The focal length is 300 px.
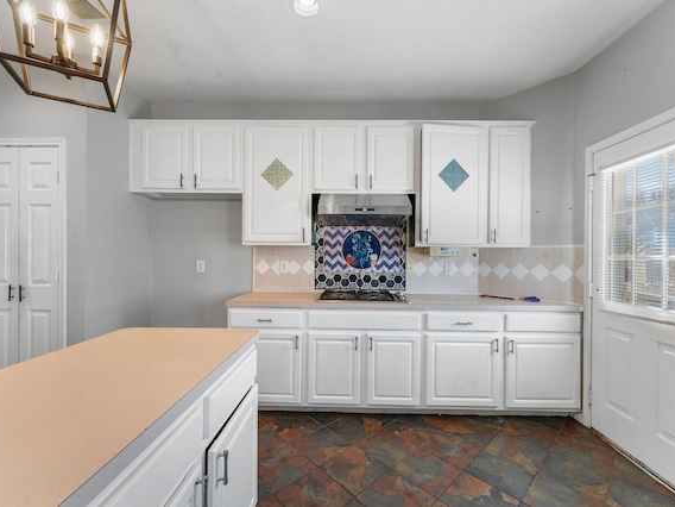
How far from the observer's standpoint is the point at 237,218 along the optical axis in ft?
9.67

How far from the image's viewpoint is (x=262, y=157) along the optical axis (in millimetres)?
2557

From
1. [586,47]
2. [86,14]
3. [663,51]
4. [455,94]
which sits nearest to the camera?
[86,14]

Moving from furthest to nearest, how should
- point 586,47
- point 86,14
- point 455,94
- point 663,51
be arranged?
point 455,94 > point 586,47 > point 663,51 > point 86,14

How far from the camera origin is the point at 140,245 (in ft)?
9.22

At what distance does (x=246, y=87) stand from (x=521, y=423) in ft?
11.3

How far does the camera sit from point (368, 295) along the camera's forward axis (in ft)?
8.65

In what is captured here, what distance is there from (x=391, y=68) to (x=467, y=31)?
1.88 feet

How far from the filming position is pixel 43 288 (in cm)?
229

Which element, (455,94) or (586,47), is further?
(455,94)

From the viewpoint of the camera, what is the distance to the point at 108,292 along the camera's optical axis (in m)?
2.45

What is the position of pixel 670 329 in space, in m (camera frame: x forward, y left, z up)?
(1.58, -1.81, -0.41)

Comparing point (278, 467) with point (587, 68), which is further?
point (587, 68)

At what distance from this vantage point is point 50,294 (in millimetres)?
2286

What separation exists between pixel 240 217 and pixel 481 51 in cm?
237

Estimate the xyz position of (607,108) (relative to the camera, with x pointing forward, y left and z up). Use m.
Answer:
(1.98, -1.83, 0.98)

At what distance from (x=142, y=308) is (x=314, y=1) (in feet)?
9.16

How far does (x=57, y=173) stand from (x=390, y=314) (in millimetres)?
2687

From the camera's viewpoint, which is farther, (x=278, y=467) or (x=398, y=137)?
(x=398, y=137)

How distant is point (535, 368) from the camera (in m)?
2.22

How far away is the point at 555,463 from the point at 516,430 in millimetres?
339

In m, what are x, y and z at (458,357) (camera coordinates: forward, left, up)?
(2.26, -0.92, -0.79)

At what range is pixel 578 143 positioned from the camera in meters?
2.24
